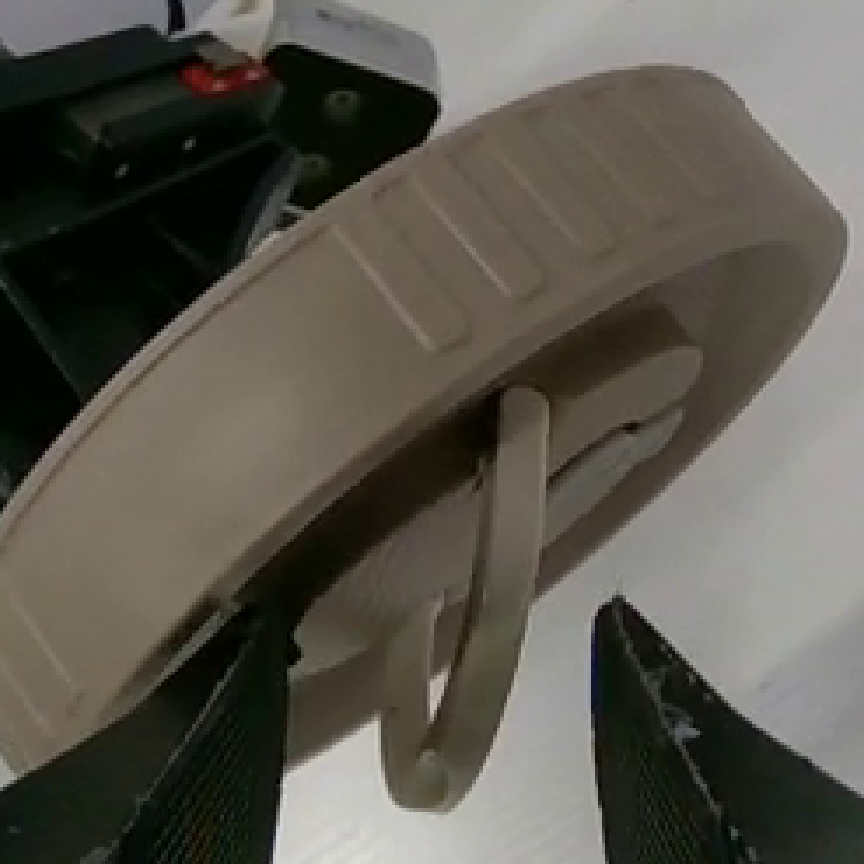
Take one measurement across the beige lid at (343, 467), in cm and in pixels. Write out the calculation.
Real size ≈ 9.0 cm
Opposite edges: (2, 747), (757, 129)
Size in the image = √((757 - 2)² + (747 - 129)²) = 976 px
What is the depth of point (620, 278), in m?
0.112
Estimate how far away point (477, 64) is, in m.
0.465
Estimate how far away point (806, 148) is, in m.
0.393
